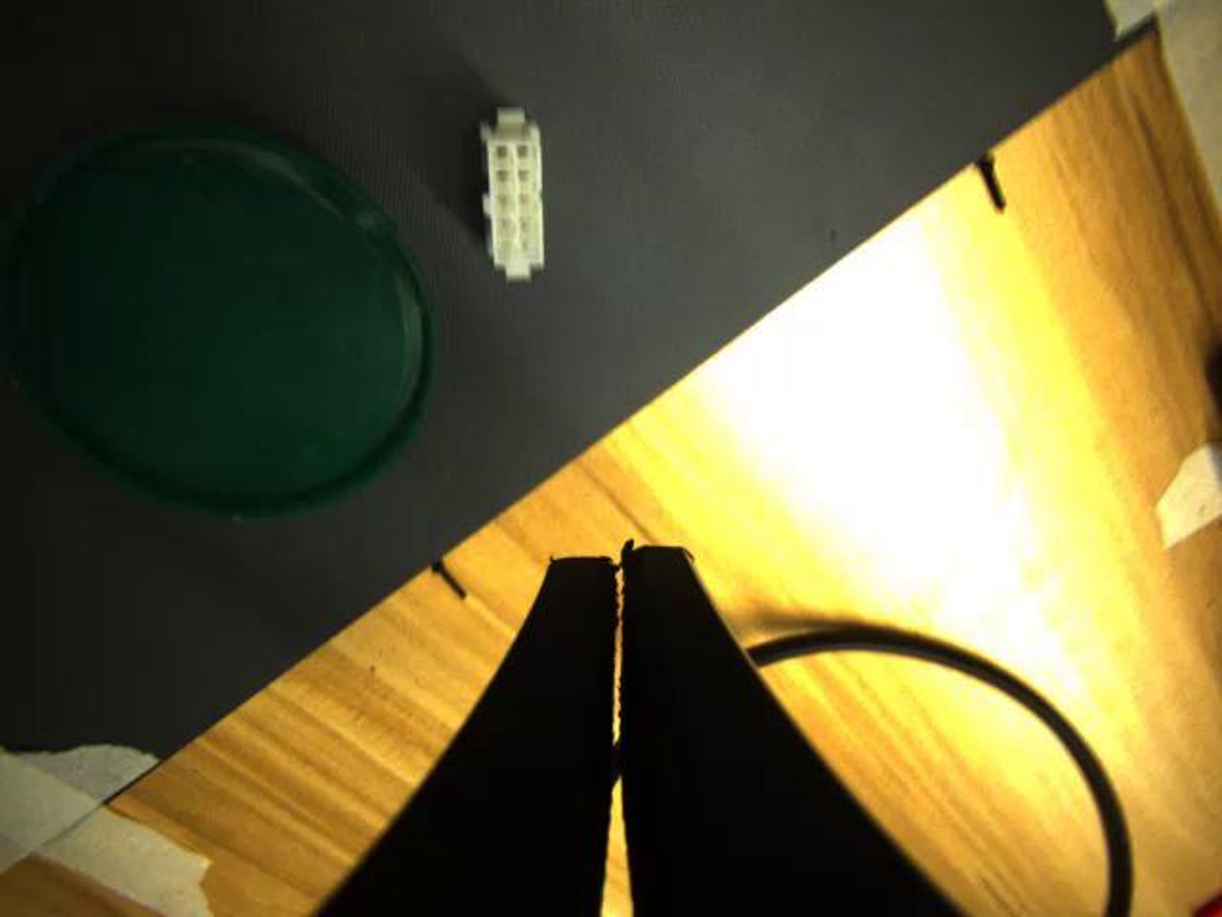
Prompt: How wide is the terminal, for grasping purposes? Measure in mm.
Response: 10 millimetres

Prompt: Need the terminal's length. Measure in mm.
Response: 31 millimetres

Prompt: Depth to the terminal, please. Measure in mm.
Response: 208 millimetres

